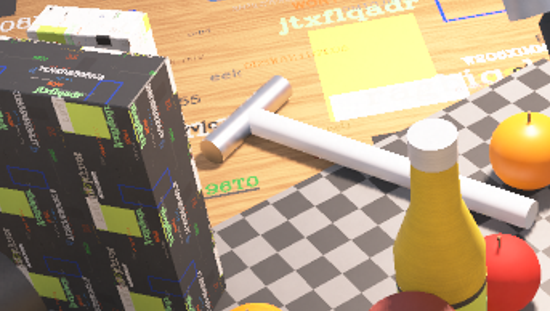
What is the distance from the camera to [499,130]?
93.0 cm

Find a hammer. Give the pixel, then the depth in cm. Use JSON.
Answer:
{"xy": [345, 153], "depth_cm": 98.7}

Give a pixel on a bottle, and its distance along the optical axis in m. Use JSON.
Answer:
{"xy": [444, 244], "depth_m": 0.682}

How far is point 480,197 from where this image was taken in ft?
3.004

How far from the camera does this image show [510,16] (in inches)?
10.63

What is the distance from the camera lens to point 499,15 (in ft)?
3.809
